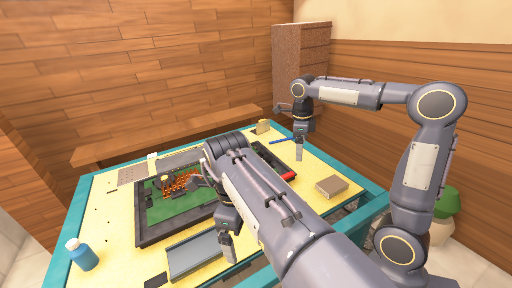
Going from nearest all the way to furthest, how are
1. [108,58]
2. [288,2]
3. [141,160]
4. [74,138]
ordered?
[141,160] → [108,58] → [74,138] → [288,2]

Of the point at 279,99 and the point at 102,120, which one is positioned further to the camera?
the point at 279,99

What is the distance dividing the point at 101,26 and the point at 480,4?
7.925 feet

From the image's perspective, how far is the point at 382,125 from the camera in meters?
1.714

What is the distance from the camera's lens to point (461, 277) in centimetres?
127.8

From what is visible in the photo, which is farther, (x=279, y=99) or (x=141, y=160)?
(x=279, y=99)

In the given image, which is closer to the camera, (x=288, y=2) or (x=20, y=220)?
(x=20, y=220)

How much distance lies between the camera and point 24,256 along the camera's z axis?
1.613 metres

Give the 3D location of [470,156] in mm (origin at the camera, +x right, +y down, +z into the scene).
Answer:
(1360, 79, 1267)

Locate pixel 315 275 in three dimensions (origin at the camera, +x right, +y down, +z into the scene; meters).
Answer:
(0.045, 0.100, 0.152)

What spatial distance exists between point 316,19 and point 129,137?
2.104 meters

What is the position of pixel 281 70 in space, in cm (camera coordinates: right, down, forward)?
(26.9, -77.4, 210.7)

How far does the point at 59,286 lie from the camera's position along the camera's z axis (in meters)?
0.662

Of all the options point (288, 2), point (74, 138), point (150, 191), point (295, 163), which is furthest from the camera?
point (288, 2)

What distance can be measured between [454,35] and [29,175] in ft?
8.856

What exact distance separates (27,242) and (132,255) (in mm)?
1866

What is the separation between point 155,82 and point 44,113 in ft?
2.816

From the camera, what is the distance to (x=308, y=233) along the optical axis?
0.586 ft

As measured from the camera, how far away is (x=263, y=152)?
1201 millimetres

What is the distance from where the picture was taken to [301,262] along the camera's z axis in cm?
16.1

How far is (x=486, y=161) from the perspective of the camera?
120.9 centimetres

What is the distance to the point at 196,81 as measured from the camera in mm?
2038

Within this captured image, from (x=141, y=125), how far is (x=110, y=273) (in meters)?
1.560
